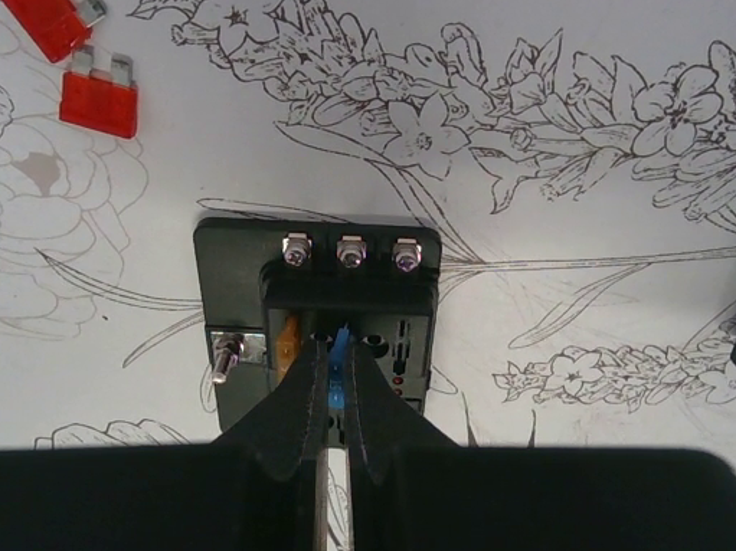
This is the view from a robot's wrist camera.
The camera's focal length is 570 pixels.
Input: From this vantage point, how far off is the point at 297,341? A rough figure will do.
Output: 16cm
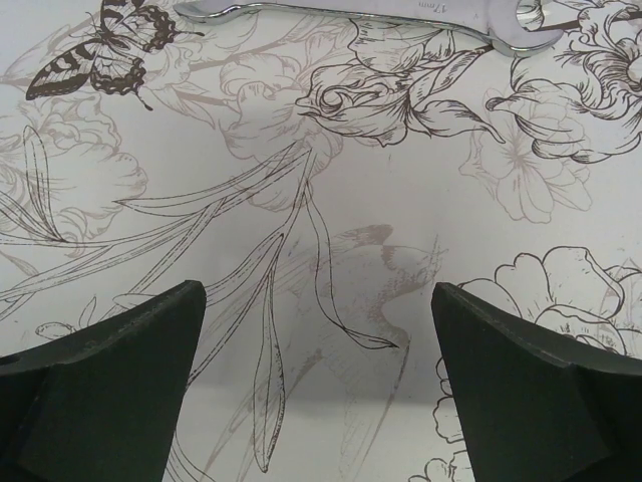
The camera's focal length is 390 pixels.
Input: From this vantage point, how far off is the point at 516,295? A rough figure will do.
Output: 16cm
